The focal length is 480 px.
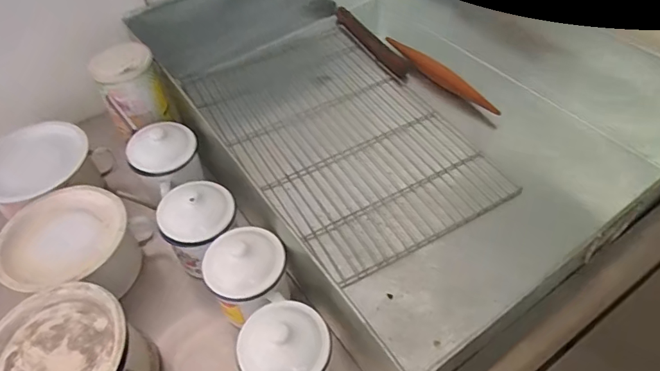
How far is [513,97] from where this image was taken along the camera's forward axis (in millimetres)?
942

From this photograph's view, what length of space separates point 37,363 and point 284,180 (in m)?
0.443

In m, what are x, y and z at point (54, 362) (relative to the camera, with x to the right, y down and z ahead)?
(-0.311, 0.200, 0.536)

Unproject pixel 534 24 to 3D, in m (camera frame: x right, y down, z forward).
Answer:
(0.395, -0.312, 0.920)

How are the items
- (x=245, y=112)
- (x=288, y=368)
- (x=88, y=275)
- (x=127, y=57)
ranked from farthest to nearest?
(x=245, y=112) → (x=127, y=57) → (x=88, y=275) → (x=288, y=368)

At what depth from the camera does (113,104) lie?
754 mm

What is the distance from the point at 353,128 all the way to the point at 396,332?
417 millimetres

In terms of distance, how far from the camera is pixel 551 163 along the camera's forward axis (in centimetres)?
88.0

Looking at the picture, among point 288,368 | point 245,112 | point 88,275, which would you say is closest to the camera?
point 288,368

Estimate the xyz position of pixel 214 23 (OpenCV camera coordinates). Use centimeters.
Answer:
(-25.5, -35.7, 104.9)

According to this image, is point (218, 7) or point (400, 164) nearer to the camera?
point (400, 164)

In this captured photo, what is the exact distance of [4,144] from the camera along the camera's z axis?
0.746 m

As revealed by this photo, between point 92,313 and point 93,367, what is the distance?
66 millimetres

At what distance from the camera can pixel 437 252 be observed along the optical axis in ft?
2.367

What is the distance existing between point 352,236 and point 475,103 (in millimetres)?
375

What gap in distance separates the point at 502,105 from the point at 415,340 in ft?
1.745

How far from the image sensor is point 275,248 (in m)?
0.601

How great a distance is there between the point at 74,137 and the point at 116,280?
28.8 cm

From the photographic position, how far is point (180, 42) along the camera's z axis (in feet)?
3.283

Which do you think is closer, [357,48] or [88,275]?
[88,275]

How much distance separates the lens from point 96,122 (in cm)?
102.3

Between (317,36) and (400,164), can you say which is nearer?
(400,164)

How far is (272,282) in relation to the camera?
0.595 meters
